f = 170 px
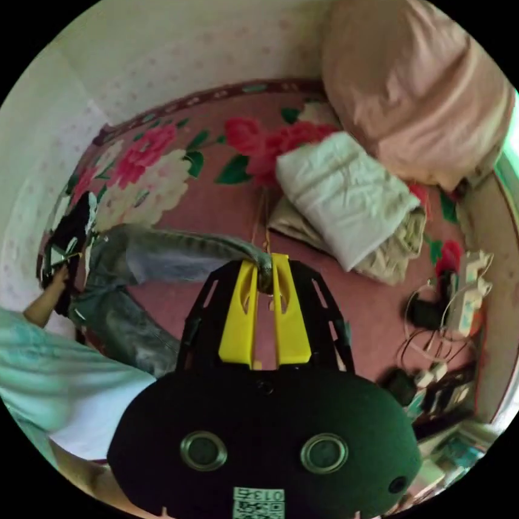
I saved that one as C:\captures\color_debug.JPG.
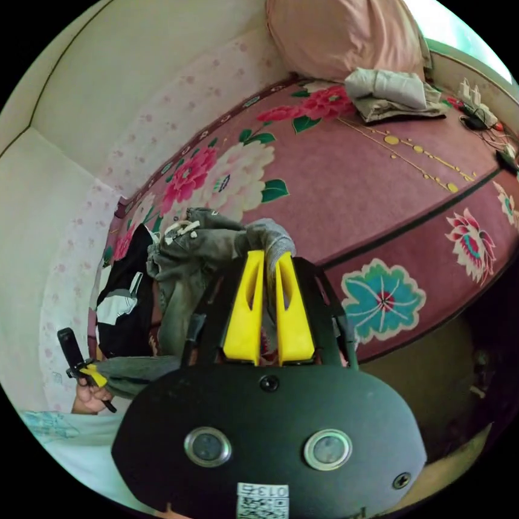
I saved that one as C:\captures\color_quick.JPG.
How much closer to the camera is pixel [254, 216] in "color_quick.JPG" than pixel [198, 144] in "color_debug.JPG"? 28 centimeters
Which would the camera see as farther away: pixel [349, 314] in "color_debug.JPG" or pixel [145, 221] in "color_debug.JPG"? pixel [145, 221] in "color_debug.JPG"
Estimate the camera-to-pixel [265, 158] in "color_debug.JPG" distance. roughly 67 centimeters
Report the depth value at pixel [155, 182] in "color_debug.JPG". roughly 75 centimeters
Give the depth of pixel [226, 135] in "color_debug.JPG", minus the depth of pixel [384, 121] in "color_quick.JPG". 39 centimeters
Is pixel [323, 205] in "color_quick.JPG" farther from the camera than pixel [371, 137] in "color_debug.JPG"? no
